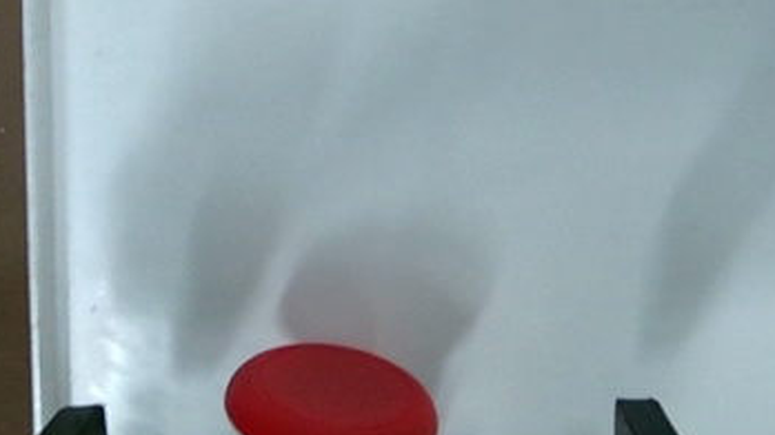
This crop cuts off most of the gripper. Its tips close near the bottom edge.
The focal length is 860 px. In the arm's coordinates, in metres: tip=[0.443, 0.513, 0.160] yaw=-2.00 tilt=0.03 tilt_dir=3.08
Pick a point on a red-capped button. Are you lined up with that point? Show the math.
Red-capped button: pixel (334, 409)
Spot straight below the gripper: (373, 287)
Error right in the image ≈ -0.008 m
Error up in the image ≈ -0.016 m
Image right, in the arm's axes = (cos(yaw), sin(yaw)) = (cos(-2.00), sin(-2.00)) = (-0.416, -0.909)
Image up, in the arm's axes = (-sin(yaw), cos(yaw)) = (0.909, -0.416)
Move = error right * image right + error up * image up = -0.008 * (-0.416, -0.909) + (-0.016) * (0.909, -0.416) = (-0.011, 0.014) m
New position = tip + move = (0.443, 0.513) + (-0.011, 0.014) = (0.432, 0.527) m
Distance to move = sqrt((-0.011)^2 + 0.014^2) = 0.018 m
Lined up (within 0.02 m)? 0.018 < 0.02, so yes
